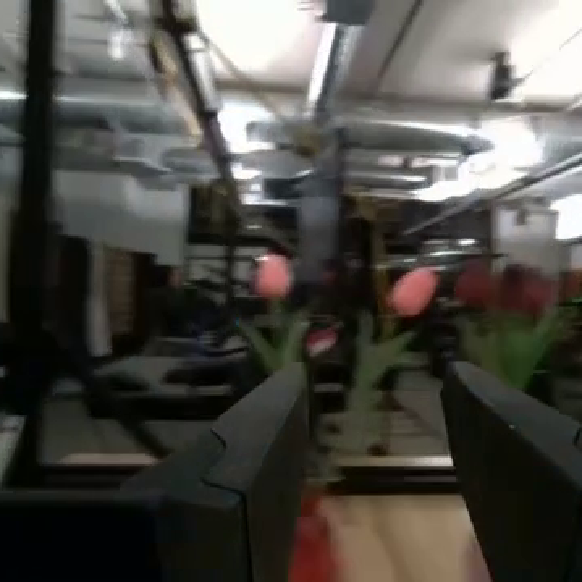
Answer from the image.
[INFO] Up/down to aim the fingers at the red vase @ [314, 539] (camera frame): down
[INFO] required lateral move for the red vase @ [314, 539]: left
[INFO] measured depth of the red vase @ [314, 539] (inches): 19
